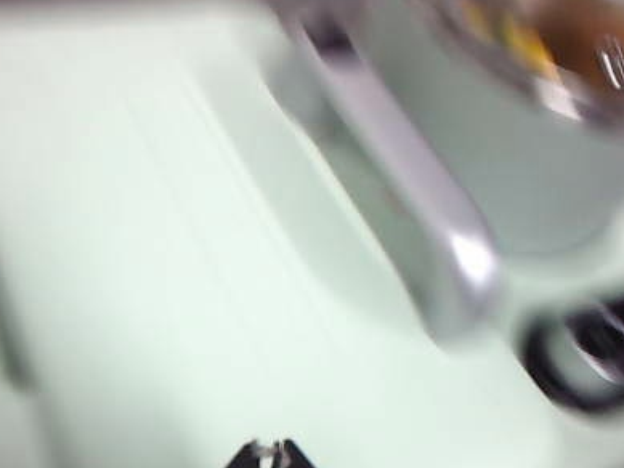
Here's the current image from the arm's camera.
Question: How far is the surface at (321, 112) to the surface at (61, 28)?
1: 27.0cm
2: 12.3cm
Answer: 2

Question: I'd like the distance from the camera to the surface at (321, 112).
1: 30.6cm
2: 15.9cm
Answer: 1

Question: Guess how far the surface at (61, 28) is from the lens.
1: 15.3cm
2: 32.5cm
Answer: 2

Question: Kindly provide the distance between the surface at (425, 153) and the surface at (247, 16).
1: 42.6cm
2: 14.6cm
3: 29.8cm
4: 20.8cm
Answer: 2

Question: Can you tell if the surface at (170, 454) is closer to the camera than the surface at (425, 153)?
1: No
2: Yes
Answer: 2

